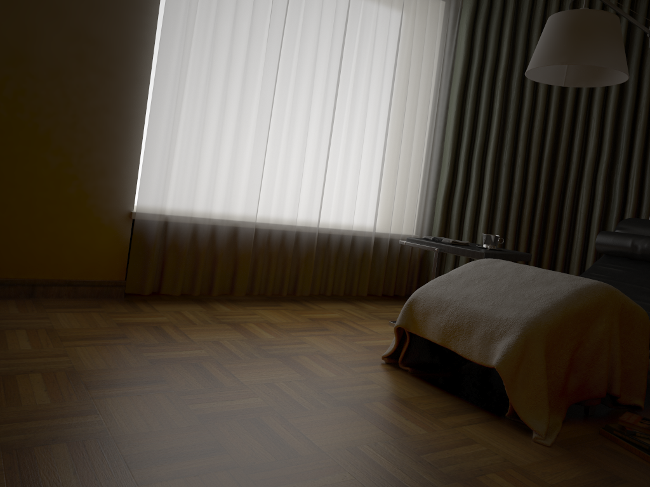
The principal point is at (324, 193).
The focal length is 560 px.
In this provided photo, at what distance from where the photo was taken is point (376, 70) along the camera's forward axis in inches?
150

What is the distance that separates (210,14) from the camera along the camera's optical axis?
10.2 feet

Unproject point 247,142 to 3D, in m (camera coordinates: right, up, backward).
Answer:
(-0.46, 0.30, -3.33)

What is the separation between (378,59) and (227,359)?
2334mm

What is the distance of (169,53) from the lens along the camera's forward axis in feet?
9.90

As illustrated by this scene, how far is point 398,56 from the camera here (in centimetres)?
390

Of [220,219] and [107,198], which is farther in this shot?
[220,219]

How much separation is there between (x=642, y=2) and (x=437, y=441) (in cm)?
348

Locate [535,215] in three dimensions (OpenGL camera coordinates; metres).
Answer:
(1.50, -0.16, -3.98)

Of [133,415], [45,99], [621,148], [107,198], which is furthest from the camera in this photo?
[621,148]

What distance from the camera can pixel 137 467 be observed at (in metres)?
1.37

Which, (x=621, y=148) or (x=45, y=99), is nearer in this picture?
(x=45, y=99)

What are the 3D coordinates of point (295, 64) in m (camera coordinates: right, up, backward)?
(-0.18, 0.79, -3.45)

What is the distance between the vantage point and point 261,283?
344 centimetres

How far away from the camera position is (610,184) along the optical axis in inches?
154

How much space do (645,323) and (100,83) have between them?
2.79 meters

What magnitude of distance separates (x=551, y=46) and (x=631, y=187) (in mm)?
1796

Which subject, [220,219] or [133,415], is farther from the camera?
[220,219]

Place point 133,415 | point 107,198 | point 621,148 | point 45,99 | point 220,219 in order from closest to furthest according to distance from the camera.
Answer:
point 133,415
point 45,99
point 107,198
point 220,219
point 621,148

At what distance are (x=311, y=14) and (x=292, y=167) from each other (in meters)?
0.96

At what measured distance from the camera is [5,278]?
275cm

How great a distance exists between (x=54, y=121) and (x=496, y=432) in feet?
8.00

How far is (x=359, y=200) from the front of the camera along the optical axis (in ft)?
12.5
